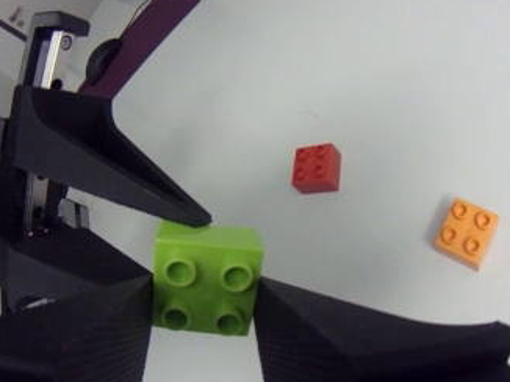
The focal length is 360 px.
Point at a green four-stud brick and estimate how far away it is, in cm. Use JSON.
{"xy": [208, 279], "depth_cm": 10.2}
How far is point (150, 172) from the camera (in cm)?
14.0
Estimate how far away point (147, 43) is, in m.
0.642
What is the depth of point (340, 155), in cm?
26.0
